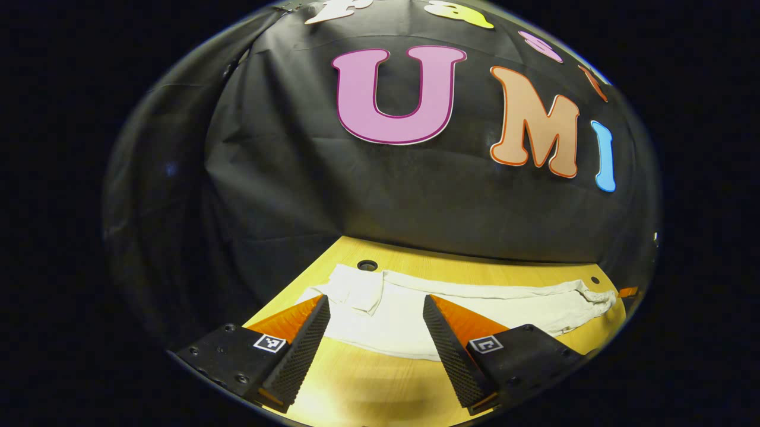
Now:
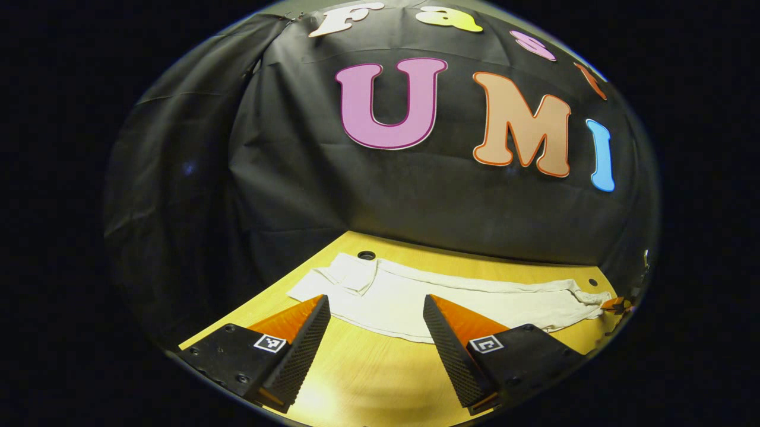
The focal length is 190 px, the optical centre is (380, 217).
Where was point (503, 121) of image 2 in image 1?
[520, 118]
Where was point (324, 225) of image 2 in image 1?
[315, 231]
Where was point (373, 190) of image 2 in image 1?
[373, 191]
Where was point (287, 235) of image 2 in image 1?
[274, 243]
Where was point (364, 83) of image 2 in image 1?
[366, 69]
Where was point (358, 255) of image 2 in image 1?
[358, 265]
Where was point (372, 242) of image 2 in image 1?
[371, 249]
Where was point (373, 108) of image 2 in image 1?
[376, 97]
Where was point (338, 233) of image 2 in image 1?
[331, 239]
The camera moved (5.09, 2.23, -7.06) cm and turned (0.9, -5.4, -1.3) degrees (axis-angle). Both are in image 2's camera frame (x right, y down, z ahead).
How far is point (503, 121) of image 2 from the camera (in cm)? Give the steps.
Match in image 1: (520, 118)
Lens distortion: too large to triangulate
Depth ≈ 33.6 cm
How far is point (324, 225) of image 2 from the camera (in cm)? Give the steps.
Match in image 1: (315, 231)
Lens distortion: small
Corrected for the turn = (315, 231) rotated by (-0.9, 5.4, 1.3) degrees = (334, 232)
Shift in x = 334 - 324 = 10 px
Pixels from centre = 334 - 380 = -46 px
Depth = (focal length * move right - pixels from centre * move ahead) / shift = (190 * 5.09 - (-46) * (-7.06)) / 10 = (967.1 - 324.76) / 10 = 642.34 / 10 = 64.2 cm
